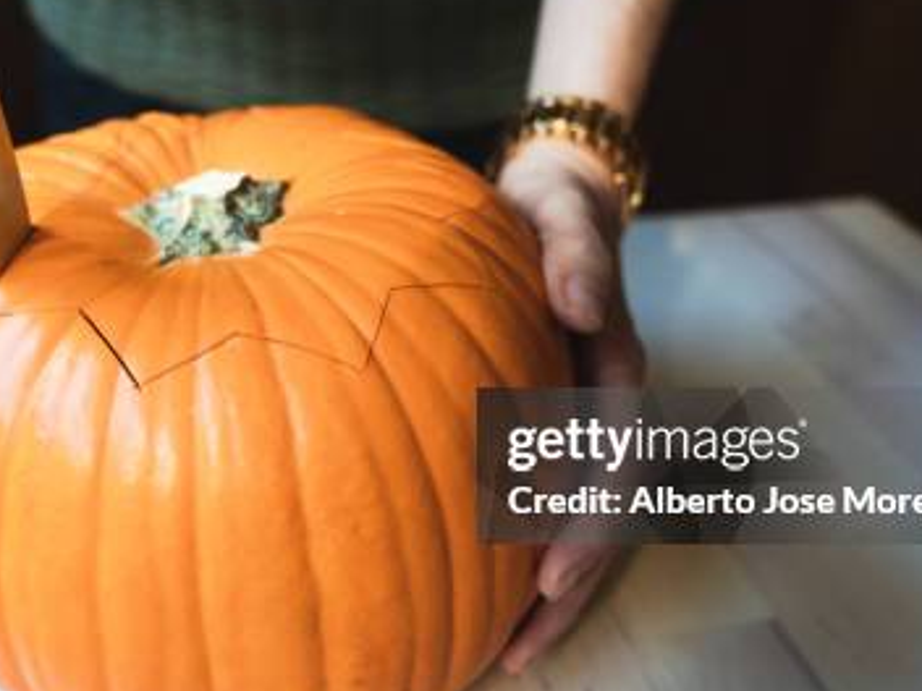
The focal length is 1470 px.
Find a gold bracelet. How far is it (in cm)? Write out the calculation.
Location: (585, 134)
Endpoints: (519, 113), (648, 174)
Size in pixels = √((648 - 519)² + (174 - 113)²) = 143 px
Real size ≈ 6.6 cm
Distance = focal length · real size / size in pixels = 1470 · 6.6 / 143 = 67.8 cm
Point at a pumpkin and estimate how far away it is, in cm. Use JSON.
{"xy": [216, 433], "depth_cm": 49.3}
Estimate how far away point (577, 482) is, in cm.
56.7
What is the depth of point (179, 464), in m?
0.491
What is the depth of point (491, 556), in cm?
53.3
